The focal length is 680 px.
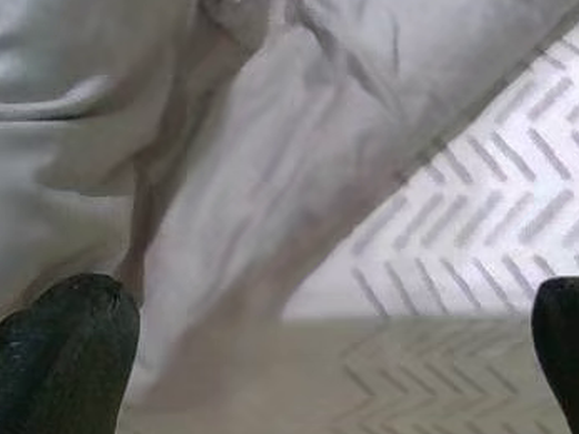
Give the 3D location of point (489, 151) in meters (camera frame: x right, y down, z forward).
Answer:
(0.095, -0.031, 0.322)

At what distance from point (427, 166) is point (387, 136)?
3.1cm

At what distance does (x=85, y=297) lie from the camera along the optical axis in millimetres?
88

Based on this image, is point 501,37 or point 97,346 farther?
point 501,37

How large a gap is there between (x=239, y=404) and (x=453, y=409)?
4.37 inches

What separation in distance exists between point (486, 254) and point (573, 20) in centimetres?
14.0

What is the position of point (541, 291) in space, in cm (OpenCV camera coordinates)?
(3.9, 1.2, 10.4)

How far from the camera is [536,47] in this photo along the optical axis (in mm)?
341

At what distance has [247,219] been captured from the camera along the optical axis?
27.7 centimetres

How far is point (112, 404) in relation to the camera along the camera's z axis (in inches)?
3.52

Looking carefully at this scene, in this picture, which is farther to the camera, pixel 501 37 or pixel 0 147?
pixel 501 37

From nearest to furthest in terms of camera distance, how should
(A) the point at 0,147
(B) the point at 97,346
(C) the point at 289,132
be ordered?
(B) the point at 97,346
(A) the point at 0,147
(C) the point at 289,132

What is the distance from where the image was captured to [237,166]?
0.928 feet

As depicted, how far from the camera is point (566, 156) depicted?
320mm

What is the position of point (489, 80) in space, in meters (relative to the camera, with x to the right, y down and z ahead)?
(0.093, -0.063, 0.316)

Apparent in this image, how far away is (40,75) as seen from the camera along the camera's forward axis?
0.25 meters

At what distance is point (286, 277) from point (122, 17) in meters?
0.12

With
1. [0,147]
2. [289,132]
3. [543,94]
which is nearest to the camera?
[0,147]

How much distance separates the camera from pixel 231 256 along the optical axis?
0.28 meters

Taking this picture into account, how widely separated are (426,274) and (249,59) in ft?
0.41

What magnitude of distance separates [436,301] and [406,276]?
1.7cm

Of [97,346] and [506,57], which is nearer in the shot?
[97,346]

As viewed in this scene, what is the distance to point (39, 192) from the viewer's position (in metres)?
0.25
